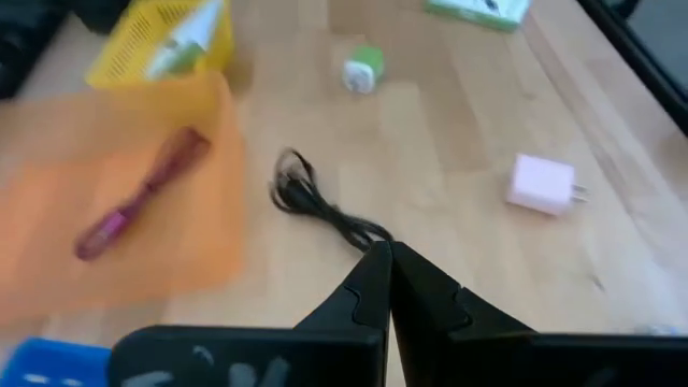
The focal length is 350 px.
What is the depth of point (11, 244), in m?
0.297
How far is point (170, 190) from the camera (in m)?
0.321
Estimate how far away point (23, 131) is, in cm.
32.7
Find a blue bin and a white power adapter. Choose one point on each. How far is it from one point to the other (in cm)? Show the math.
Blue bin: pixel (48, 363), depth ≈ 20.5 cm
White power adapter: pixel (545, 191), depth ≈ 26.9 cm
Offset across the image ≈ 34.8 cm
Depth offset = 26.9 - 20.5 = 6.4 cm
Total distance = sqrt(offset across the image^2 + depth offset^2) = sqrt(34.8^2 + 6.4^2) = 35.4 cm
